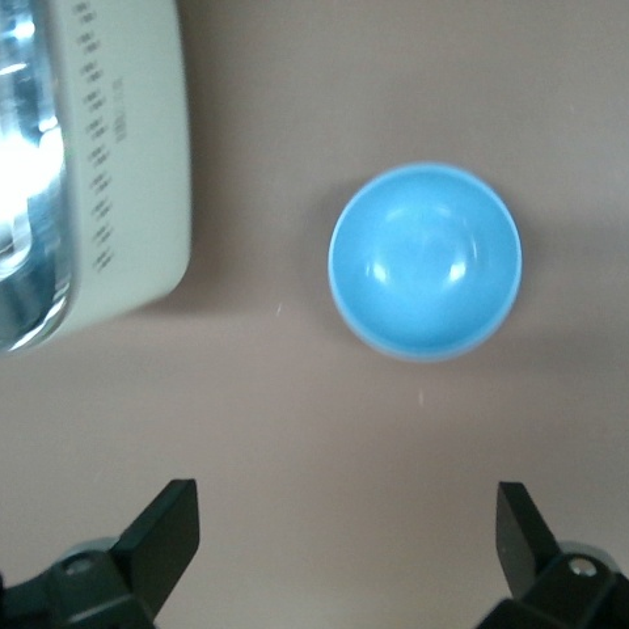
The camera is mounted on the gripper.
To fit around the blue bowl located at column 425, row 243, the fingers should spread 14 cm.
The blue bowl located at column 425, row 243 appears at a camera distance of 39 cm.
